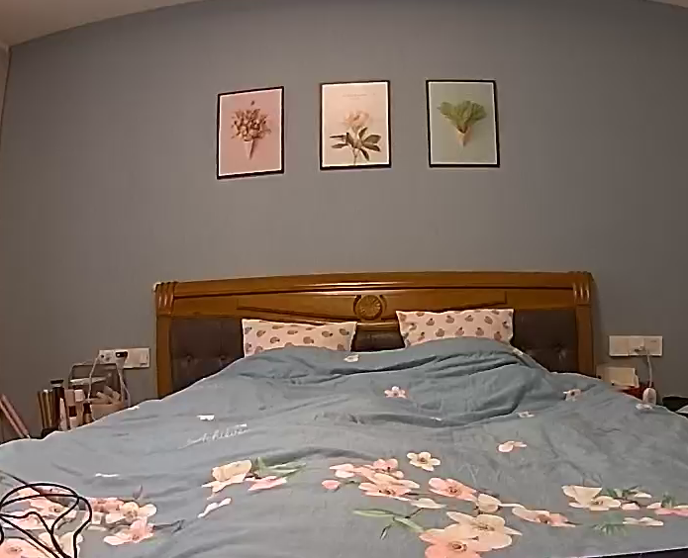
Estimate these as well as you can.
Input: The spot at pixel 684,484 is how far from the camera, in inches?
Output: About 35.8 in from the camera.
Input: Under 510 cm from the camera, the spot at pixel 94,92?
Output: yes
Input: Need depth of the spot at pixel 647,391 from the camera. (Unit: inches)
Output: About 88.7 in from the camera.
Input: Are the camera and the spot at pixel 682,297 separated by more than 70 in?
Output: yes
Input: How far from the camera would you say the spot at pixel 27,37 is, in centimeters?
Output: The camera is 272.8 cm from the spot at pixel 27,37.
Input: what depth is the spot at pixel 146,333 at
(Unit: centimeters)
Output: Somewhere near 260.2 cm.
